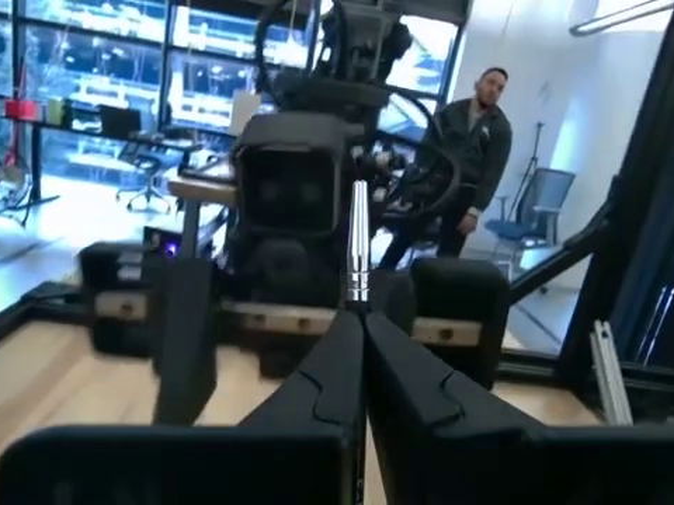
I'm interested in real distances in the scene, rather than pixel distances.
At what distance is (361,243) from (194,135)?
3934 mm

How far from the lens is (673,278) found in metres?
2.358

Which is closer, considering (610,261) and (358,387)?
(358,387)

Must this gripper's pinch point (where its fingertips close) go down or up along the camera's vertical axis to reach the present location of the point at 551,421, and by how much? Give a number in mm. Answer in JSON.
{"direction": "down", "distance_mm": 184}

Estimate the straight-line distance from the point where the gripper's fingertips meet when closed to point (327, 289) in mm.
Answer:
84

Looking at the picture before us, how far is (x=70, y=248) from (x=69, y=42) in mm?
1732

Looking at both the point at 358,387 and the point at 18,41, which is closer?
the point at 358,387

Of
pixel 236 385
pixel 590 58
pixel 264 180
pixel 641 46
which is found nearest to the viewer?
pixel 264 180

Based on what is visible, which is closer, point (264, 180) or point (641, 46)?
point (264, 180)

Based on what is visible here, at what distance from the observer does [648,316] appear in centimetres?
246.7

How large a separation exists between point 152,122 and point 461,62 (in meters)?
2.633

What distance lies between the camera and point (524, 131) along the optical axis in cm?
387.8

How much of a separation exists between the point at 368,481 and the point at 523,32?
4.188 m

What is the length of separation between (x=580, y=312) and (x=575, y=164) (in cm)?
363.2

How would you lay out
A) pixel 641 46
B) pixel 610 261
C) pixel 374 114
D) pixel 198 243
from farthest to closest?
pixel 641 46, pixel 198 243, pixel 610 261, pixel 374 114

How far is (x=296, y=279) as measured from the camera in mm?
197

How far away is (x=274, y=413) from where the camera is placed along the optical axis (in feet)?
0.201

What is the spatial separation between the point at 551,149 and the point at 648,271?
5.598 ft

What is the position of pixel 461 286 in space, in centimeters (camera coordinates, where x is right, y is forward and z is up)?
(5.1, 18.8, -1.4)

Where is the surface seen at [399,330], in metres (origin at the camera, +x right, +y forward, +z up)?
(0.013, 0.094, -0.016)

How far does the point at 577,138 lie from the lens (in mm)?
3759

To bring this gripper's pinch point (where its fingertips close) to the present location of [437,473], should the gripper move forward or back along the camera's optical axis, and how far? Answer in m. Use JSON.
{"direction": "back", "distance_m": 0.051}

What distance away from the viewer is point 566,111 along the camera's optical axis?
383.3 centimetres

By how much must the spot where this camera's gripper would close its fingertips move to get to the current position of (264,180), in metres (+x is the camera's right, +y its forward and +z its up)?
(-0.037, 0.081, 0.050)

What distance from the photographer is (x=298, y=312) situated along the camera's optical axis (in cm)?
18.8

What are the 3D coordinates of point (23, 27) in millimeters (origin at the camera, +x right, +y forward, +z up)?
(-2480, 3489, 1781)

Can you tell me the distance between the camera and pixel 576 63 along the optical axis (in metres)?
3.732
